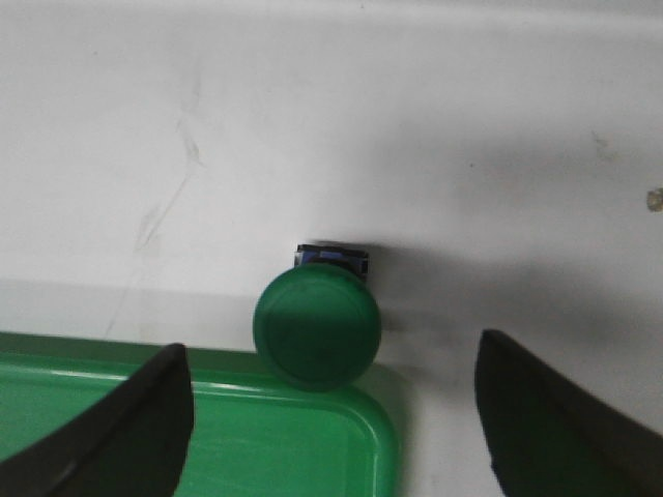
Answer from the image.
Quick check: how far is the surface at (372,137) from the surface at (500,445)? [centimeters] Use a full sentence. The direct distance between the surface at (372,137) and the surface at (500,445) works out to 14.8 centimeters.
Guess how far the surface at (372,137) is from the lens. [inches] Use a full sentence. Measured from the camera, the surface at (372,137) is 8.8 inches away.
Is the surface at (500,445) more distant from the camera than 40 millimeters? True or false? True
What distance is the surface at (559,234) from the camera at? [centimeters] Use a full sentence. The camera sees the surface at (559,234) at a depth of 22.1 centimeters.
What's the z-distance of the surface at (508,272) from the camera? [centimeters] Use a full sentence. The distance from the camera to the surface at (508,272) is 22.3 centimeters.
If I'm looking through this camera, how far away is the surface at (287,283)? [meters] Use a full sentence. The surface at (287,283) sits 0.151 meters from the camera.
